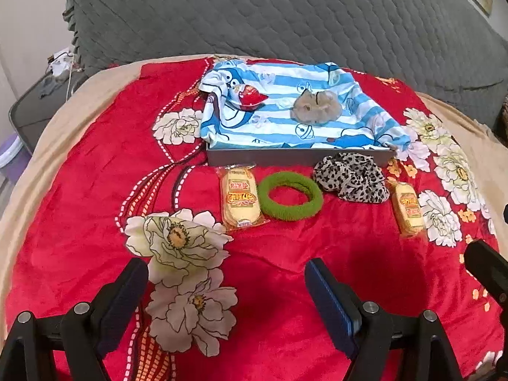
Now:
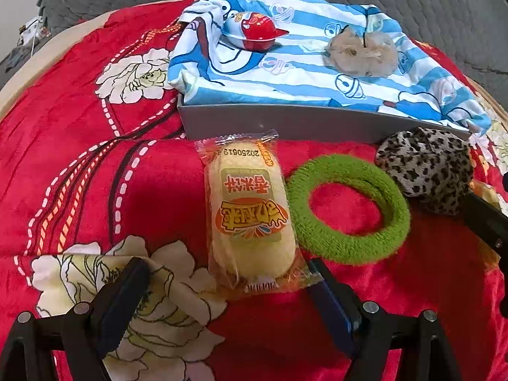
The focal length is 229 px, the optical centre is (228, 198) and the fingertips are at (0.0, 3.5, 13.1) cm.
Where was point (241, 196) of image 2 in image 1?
[236, 189]
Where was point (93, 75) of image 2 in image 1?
[148, 123]
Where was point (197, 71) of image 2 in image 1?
[214, 130]
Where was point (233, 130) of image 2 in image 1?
[233, 161]
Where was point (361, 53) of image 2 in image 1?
[313, 108]
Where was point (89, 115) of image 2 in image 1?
[151, 149]
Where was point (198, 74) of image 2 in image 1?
[215, 132]
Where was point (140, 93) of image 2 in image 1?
[181, 139]
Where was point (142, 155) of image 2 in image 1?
[189, 172]
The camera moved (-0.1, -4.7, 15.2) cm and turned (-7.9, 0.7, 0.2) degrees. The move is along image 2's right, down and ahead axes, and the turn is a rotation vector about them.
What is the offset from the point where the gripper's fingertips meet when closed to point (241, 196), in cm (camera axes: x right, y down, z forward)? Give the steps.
Same point in image 1: (236, 189)
Lens distortion: small
Without the rotation = (236, 189) rotated by (7.9, -0.7, -0.2) degrees = (233, 157)
Disparity in y = 157 - 196 = -39 px
Pixels from centre = 157 - 198 = -41 px
Depth = (focal length * move down - pixels from centre * move ahead) / disparity = (229 * (-4.7) - (-41) * 15.2) / (-39) = (-1076.3 - (-623.2)) / (-39) = -453.1 / (-39) = 11.6 cm
Right of the camera = (x - centre x) * depth / focal length = (241 - 228) * 11.6 / 229 = 0.7 cm
Down from the camera = (y - centre y) * depth / focal length = (196 - 198) * 11.6 / 229 = -0.1 cm
Offset = (right, down, depth) - fingertips = (0.7, -0.1, 11.6) - (0.0, 3.5, 13.1) = (0.7, -3.6, -1.5) cm
Between the fingers? no
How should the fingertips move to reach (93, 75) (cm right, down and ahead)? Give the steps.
Same point in image 1: (148, 123)
Lens distortion: too large to triangulate
Depth ~ 18.3 cm
Right of the camera ~ -14.2 cm
Down from the camera ~ -13.0 cm
Offset = (right, down, depth) - fingertips = (-14.2, -13.0, 18.3) - (0.0, 3.5, 13.1) = (-14.2, -16.5, 5.2) cm
Between the fingers? no
